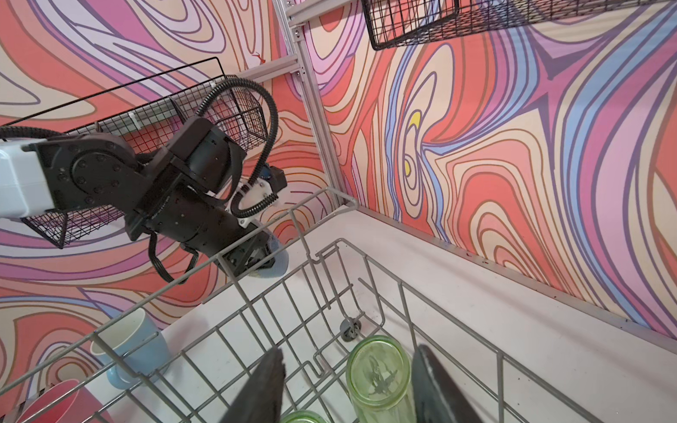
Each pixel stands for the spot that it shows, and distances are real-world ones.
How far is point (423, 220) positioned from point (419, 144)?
17.0cm

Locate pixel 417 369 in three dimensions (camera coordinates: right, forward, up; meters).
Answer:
(0.024, 0.089, -0.044)

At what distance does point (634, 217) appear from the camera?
34.0cm

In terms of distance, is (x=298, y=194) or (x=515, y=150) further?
(x=298, y=194)

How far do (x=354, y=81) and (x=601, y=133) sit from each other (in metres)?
0.437

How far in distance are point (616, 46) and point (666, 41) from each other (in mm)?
36

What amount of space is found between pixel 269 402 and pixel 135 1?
674 millimetres

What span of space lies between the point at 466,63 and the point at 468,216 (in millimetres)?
252

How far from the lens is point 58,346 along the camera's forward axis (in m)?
0.578

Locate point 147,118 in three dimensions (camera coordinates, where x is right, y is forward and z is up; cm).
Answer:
(-35.7, 53.7, 16.5)

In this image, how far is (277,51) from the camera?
66.9cm

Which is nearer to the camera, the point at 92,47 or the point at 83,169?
the point at 83,169

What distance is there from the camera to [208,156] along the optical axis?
0.309 metres

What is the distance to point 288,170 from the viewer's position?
0.768m

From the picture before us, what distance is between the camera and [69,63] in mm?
476

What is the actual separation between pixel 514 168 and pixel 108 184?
50.2 centimetres

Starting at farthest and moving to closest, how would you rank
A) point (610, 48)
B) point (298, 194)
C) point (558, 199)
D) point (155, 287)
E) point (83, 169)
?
1. point (298, 194)
2. point (155, 287)
3. point (558, 199)
4. point (610, 48)
5. point (83, 169)

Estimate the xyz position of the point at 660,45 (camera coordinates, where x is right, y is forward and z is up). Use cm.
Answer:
(30.6, 26.3, 14.8)

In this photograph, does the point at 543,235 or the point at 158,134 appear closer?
the point at 543,235

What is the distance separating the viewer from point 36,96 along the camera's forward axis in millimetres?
465

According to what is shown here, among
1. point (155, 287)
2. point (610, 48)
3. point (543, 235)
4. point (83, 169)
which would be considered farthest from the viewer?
point (155, 287)

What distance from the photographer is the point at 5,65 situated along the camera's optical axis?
437 millimetres

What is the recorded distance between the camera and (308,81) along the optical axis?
0.705 metres
